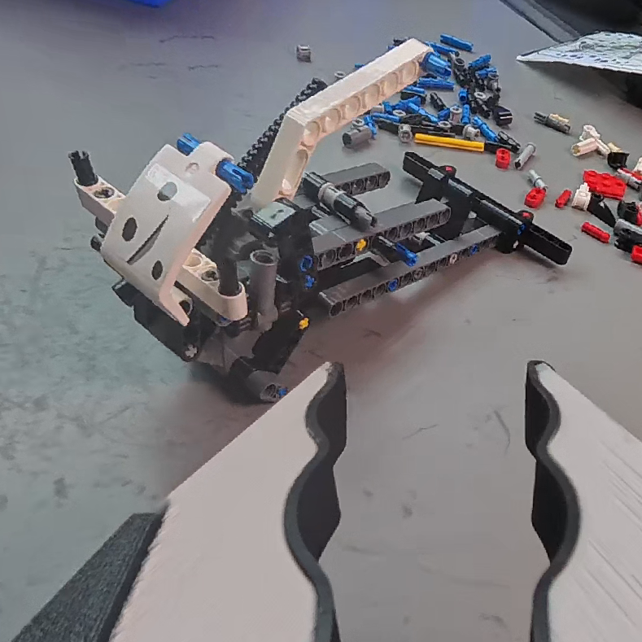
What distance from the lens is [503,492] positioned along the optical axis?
20.9 cm

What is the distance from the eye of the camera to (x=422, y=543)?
0.637 feet

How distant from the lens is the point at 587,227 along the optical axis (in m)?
0.330

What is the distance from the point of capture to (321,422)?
11.7 cm

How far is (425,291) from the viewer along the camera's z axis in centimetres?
28.9

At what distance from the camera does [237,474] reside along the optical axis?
101 mm

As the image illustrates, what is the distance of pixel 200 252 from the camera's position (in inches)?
7.69

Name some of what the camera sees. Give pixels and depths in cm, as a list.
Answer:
- partly built vehicle (285,246): 20.1 cm
